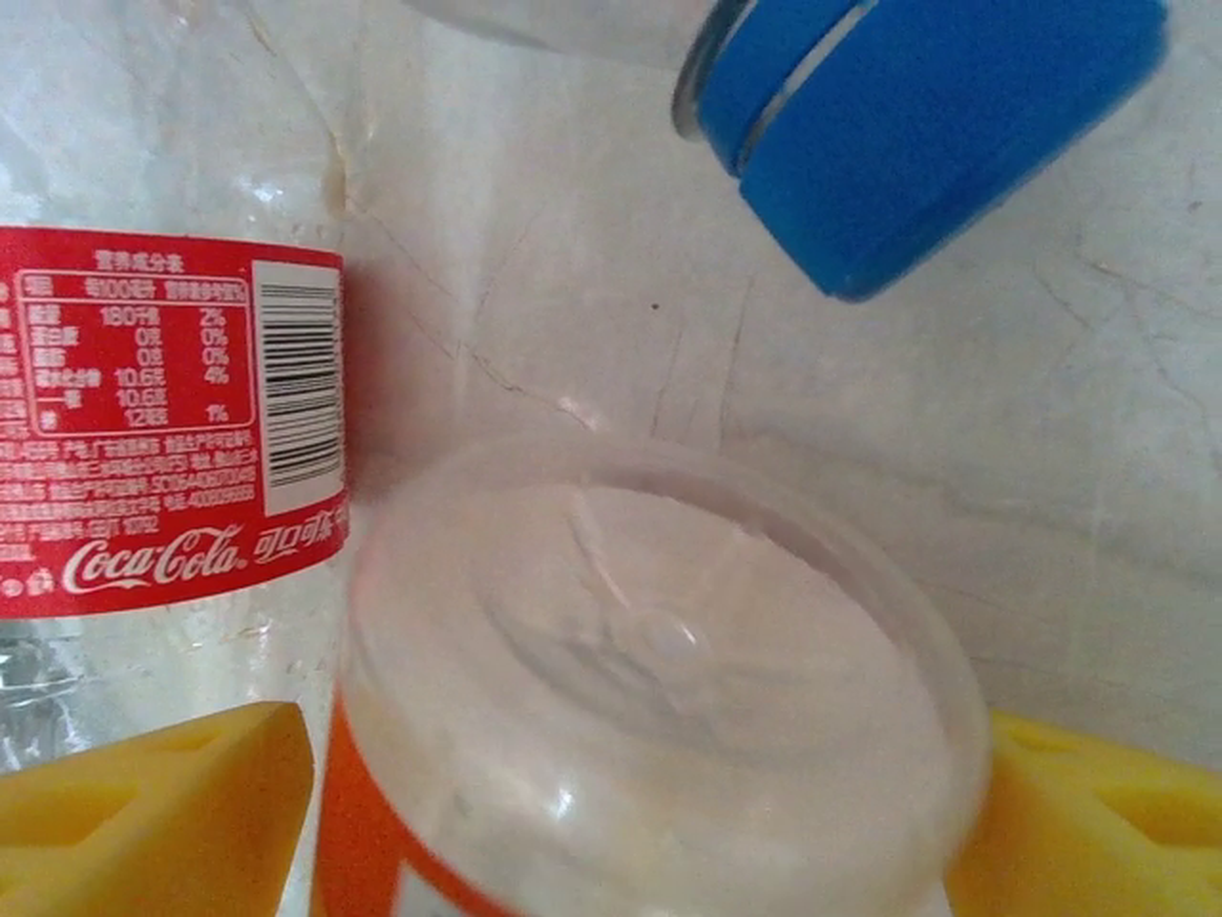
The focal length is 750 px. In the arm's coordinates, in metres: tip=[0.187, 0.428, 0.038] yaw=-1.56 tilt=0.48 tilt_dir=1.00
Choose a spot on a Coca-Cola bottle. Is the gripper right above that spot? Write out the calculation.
Coca-Cola bottle: pixel (172, 383)
Where the gripper would land: (626, 727)
Error right in the picture: about -0.051 m
Error up in the picture: about 0.046 m
Picture right, in the arm's axes = (cos(yaw), sin(yaw)) = (cos(-1.56), sin(-1.56)) = (0.011, -1.000)
Picture up, in the arm's axes = (-sin(yaw), cos(yaw)) = (1.000, 0.011)
Move = error right * picture right + error up * picture up = -0.051 * (0.011, -1.000) + 0.046 * (1.000, 0.011) = (0.045, 0.052) m
Goal = tip + move = (0.187, 0.428) + (0.045, 0.052) = (0.232, 0.480) m
Length of the move = sqrt(0.045^2 + 0.052^2) = 0.069 m
Lined up (within 0.02 m)? 0.069 >= 0.02, so no
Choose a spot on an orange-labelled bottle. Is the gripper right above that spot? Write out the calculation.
Orange-labelled bottle: pixel (650, 650)
Where the gripper would land: (626, 727)
Error right in the picture: about 0.001 m
Error up in the picture: about 0.009 m
Picture right, in the arm's axes = (cos(yaw), sin(yaw)) = (cos(-1.56), sin(-1.56)) = (0.011, -1.000)
Picture up, in the arm's axes = (-sin(yaw), cos(yaw)) = (1.000, 0.011)
Move = error right * picture right + error up * picture up = 0.001 * (0.011, -1.000) + 0.009 * (1.000, 0.011) = (0.009, -0.001) m
Goal = tip + move = (0.187, 0.428) + (0.009, -0.001) = (0.196, 0.427) m
Length of the move = sqrt(0.009^2 + (-0.001)^2) = 0.009 m
Lined up (within 0.02 m)? 0.009 < 0.02, so yes
